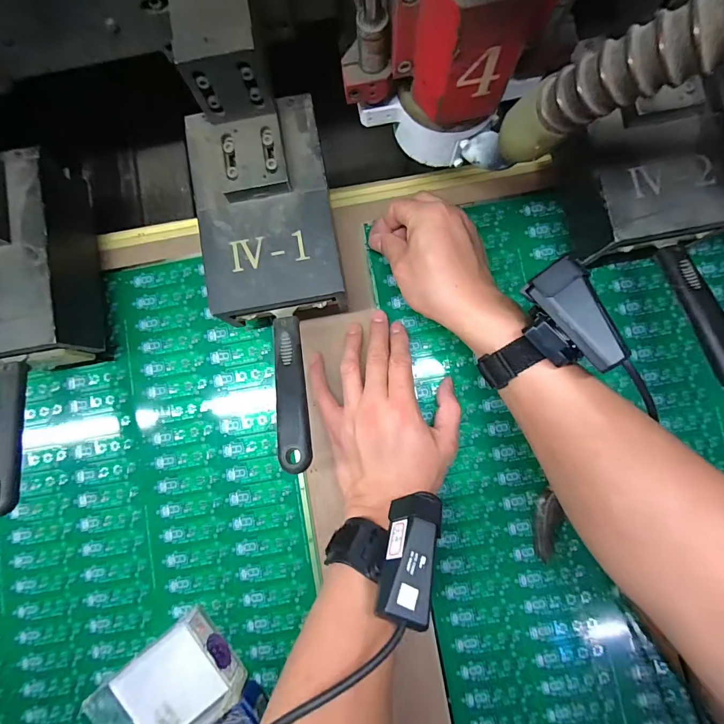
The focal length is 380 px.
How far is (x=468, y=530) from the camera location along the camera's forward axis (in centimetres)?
34.4

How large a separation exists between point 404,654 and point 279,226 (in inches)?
14.83

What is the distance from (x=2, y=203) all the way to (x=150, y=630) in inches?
15.18

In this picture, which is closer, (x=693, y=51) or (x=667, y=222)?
(x=693, y=51)

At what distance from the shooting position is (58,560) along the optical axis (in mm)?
357

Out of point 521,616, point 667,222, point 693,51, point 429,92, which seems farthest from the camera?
point 521,616

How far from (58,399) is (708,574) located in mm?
514

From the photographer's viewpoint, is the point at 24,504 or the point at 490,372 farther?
the point at 24,504

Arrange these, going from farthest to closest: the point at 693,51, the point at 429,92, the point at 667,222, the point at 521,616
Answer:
the point at 521,616 → the point at 667,222 → the point at 429,92 → the point at 693,51

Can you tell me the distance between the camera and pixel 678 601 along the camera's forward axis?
205mm

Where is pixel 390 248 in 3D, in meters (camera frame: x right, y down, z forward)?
(0.025, -0.101, 0.334)

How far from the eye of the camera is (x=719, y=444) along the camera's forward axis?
1.122ft

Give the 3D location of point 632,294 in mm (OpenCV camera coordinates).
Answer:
(258, -64, 358)

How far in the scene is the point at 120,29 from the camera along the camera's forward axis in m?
0.272

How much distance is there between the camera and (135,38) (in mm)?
279

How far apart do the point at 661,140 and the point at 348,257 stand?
0.266m

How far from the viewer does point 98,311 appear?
0.346 meters

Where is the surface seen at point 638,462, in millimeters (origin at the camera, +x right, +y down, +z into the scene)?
(162, 59, 220)

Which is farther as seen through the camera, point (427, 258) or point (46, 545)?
point (46, 545)

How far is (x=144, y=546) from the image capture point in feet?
1.162

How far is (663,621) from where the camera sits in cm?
21.7

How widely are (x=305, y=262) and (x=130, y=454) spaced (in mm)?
257

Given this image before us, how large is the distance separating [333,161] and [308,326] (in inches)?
12.41
